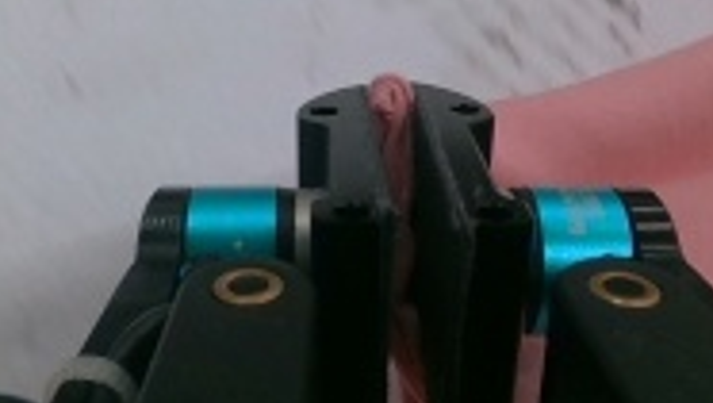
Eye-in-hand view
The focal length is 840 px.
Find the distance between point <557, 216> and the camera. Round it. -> ~3 inches.
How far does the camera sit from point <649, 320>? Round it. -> ~3 inches.
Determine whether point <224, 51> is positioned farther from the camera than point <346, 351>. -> Yes.
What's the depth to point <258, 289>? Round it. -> ~3 inches.
